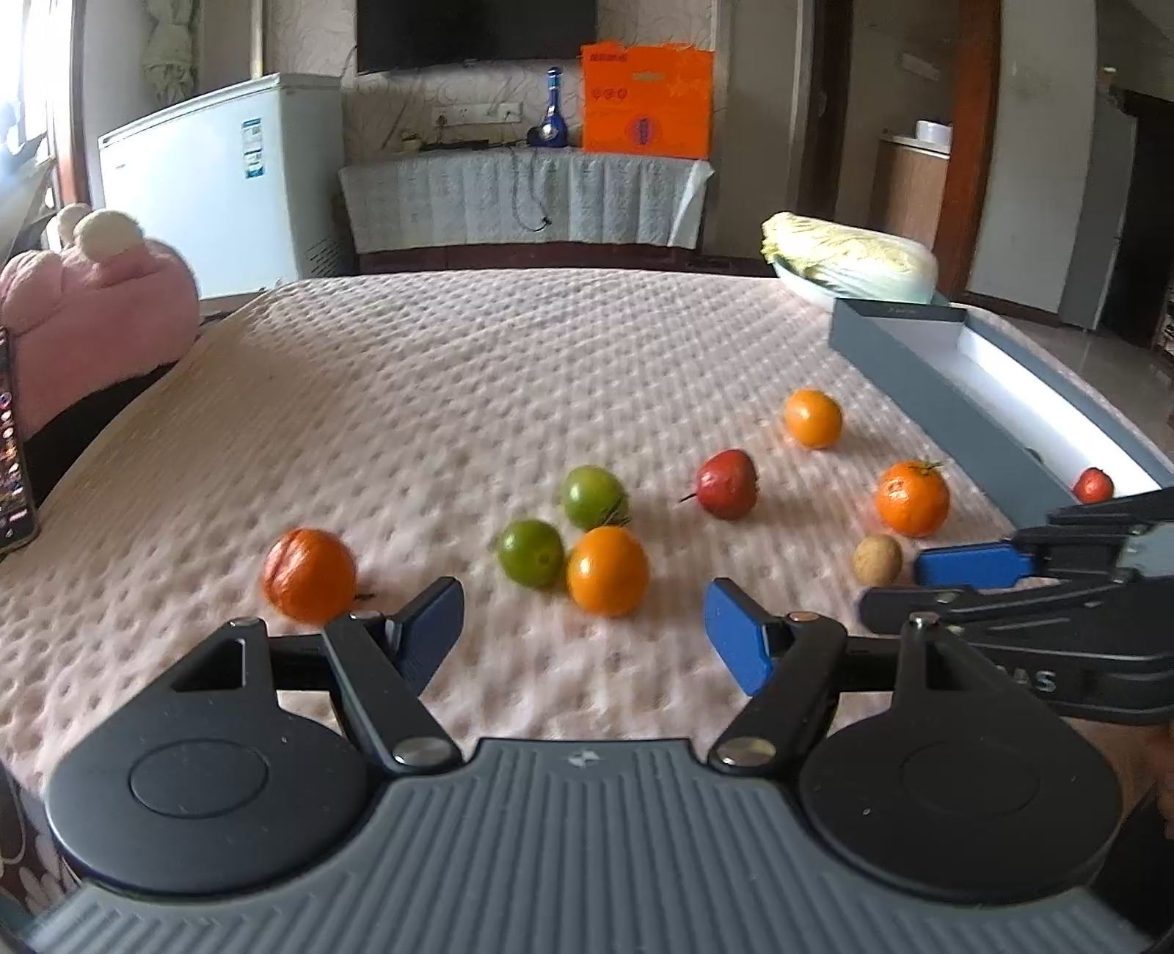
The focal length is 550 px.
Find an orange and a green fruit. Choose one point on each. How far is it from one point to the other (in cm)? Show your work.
Orange: at (608, 570), depth ≈ 19.3 cm
Green fruit: at (530, 553), depth ≈ 20.7 cm
Offset in the image plane ≈ 2.9 cm
Depth offset = 20.7 - 19.3 = 1.4 cm
Distance = √(offset in the image plane² + depth offset²) = √(2.9² + 1.4²) = 3.2 cm
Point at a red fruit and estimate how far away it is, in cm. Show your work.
Location: (726, 484)
Opposite edges: (705, 511), (752, 459)
Span in pixels = √((752 - 705)² + (511 - 459)²) = 70 px
Real span ≈ 3.2 cm
Distance = focal length × real span / span in pixels = 550 × 3.2 / 70 = 25.1 cm
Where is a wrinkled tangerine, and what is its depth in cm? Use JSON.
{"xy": [310, 574], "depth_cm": 18.1}
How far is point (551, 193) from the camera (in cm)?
163.4
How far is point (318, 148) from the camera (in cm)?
152.9
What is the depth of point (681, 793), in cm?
5.1
